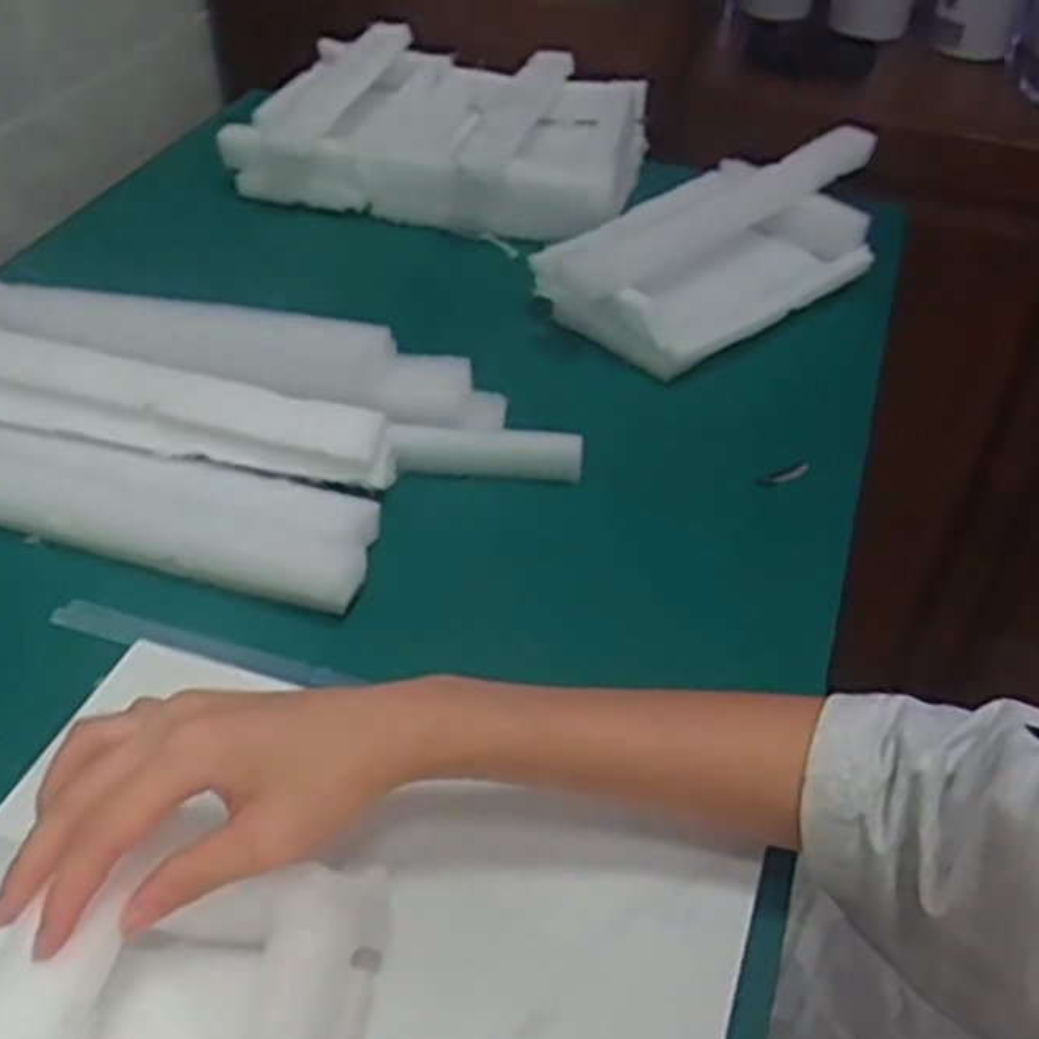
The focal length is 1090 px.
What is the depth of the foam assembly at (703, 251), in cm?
73.9
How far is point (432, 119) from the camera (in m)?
0.82
